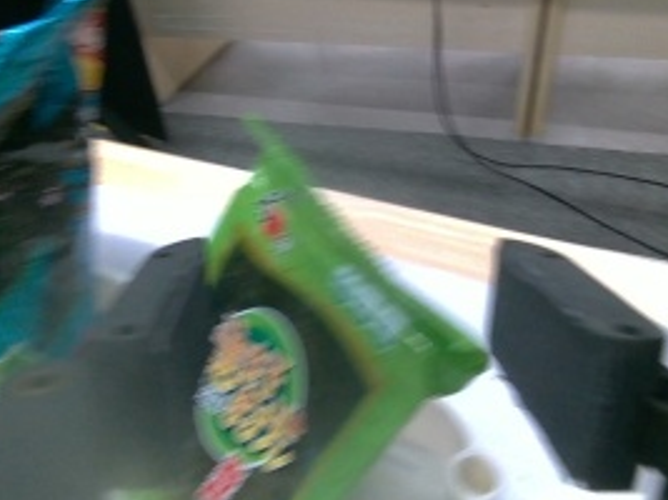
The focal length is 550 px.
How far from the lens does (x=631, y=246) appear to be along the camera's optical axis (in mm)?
1187

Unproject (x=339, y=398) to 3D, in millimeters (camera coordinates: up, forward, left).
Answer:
(-29, 106, -1)

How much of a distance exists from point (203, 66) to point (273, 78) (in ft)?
1.03

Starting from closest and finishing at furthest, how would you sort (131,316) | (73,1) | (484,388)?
(131,316) → (73,1) → (484,388)

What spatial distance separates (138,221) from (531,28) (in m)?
1.17

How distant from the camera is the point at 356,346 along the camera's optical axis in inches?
4.02

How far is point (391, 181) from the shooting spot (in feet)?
4.61

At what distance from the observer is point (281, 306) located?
0.358 feet

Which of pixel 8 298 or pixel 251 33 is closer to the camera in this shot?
pixel 8 298

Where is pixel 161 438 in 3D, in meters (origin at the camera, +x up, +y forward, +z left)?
(-0.026, 0.072, 0.023)

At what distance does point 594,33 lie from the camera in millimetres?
1186

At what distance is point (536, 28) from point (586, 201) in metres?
0.41

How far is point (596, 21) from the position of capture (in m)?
1.16

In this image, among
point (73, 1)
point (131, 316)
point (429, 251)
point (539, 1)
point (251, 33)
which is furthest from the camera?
point (251, 33)

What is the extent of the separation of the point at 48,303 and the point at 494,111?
56.62 inches

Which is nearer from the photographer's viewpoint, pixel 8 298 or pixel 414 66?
pixel 8 298

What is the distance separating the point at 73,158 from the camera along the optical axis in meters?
0.22

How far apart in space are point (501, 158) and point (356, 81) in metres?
0.57

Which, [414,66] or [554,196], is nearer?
[554,196]

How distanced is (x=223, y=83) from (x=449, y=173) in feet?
2.96

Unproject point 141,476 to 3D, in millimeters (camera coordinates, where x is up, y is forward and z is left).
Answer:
(-31, 73, 27)

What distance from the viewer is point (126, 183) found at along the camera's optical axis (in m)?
0.37

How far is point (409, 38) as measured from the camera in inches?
53.53
